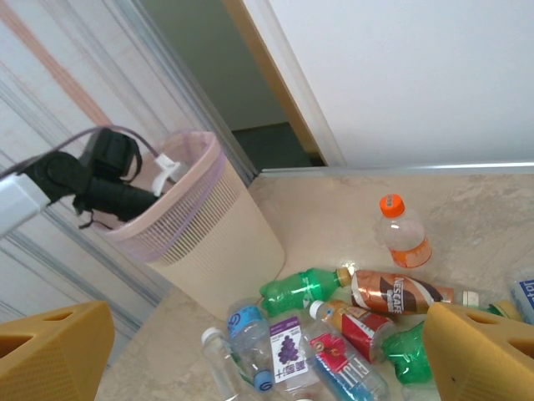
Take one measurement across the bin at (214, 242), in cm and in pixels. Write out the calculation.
Real span: about 20.9 cm
Edges: (169, 280), (241, 181)
Span in pixels = sqrt((241 - 169)^2 + (280 - 181)^2) = 122 px
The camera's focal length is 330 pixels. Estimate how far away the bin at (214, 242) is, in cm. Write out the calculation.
Distance from the camera = focal length * real span / span in pixels = 330 * 20.9 / 122 = 56.5 cm
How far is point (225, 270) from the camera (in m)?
0.574
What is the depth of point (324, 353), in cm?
42.0
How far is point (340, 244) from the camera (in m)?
0.650
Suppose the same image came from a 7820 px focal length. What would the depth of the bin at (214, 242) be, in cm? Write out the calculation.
Distance from the camera = focal length * real span / span in pixels = 7820 * 20.9 / 122 = 1339.7 cm
